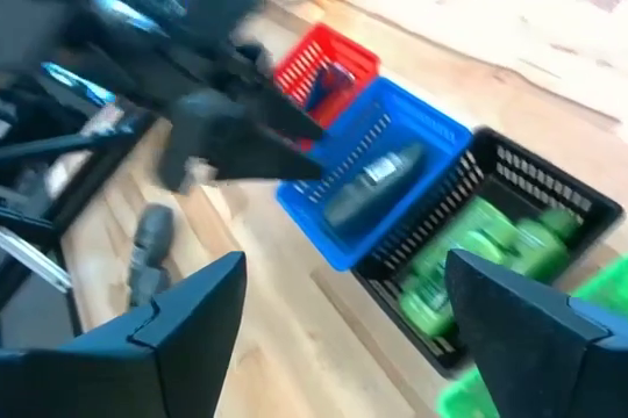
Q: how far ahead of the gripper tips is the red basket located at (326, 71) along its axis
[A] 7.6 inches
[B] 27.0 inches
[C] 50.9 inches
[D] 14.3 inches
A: [D] 14.3 inches
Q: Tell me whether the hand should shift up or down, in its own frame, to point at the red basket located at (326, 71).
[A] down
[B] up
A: [B] up
